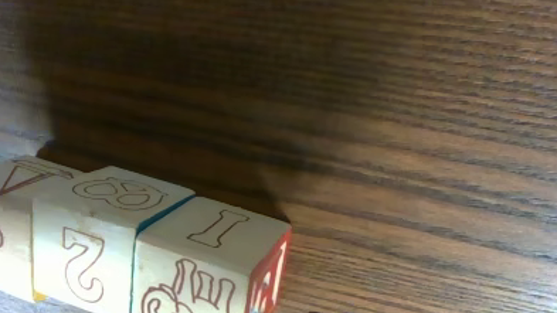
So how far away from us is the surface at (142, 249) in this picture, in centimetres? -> 11.3 centimetres
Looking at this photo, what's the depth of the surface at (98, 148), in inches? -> 5.9 inches
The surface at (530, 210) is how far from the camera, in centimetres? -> 10.8 centimetres
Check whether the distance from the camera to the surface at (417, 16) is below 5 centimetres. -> no
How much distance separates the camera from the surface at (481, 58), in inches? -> 4.1 inches
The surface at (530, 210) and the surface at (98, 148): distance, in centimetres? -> 12.7 centimetres
